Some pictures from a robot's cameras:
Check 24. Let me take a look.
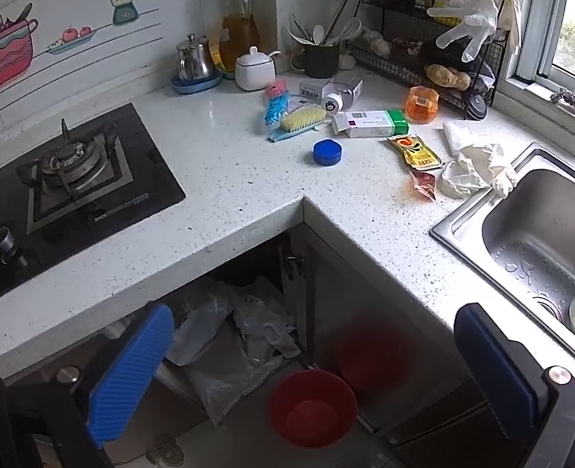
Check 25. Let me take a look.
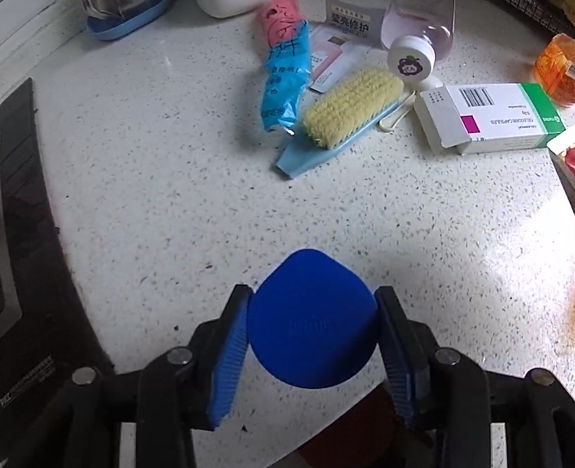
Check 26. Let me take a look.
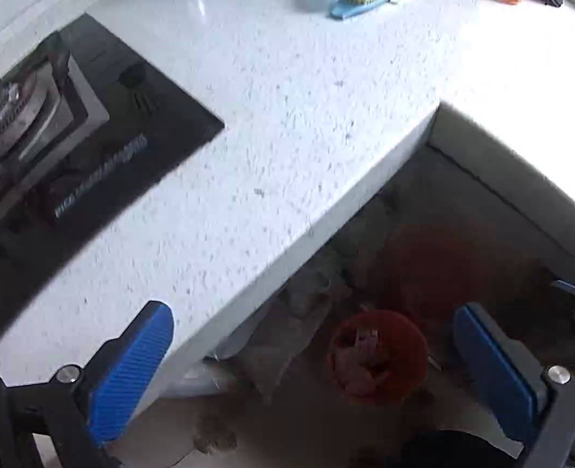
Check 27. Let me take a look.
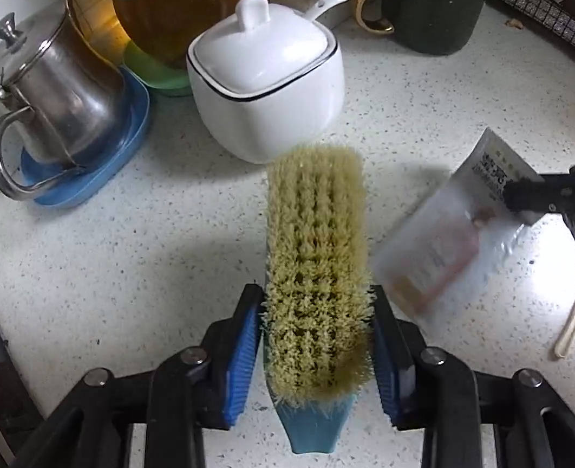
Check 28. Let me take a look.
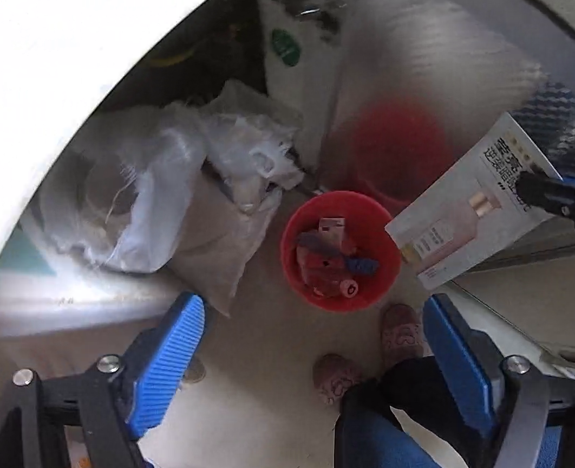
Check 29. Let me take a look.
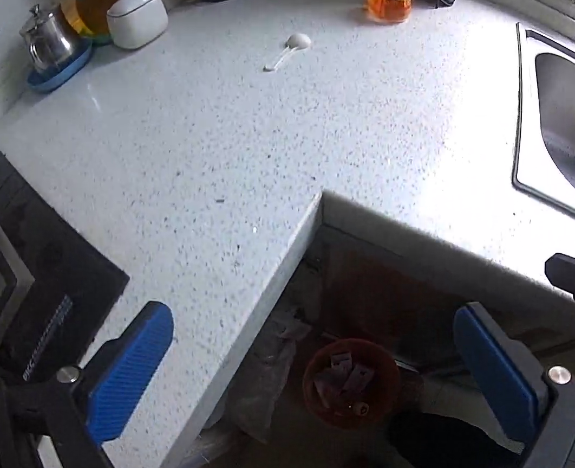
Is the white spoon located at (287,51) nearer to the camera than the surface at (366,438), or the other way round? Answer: The white spoon located at (287,51)
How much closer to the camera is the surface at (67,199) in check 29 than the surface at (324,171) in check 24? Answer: 8.1 inches
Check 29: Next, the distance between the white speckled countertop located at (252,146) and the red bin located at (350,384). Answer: About 29.5 inches
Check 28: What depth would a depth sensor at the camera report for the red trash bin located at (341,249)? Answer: About 29.6 inches
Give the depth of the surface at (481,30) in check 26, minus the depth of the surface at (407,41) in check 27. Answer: 1.8 inches
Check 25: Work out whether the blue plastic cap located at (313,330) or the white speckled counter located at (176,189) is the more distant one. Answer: The white speckled counter
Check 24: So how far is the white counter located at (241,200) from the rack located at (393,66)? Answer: About 20.6 inches
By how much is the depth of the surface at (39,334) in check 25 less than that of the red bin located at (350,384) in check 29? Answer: 24.7 inches
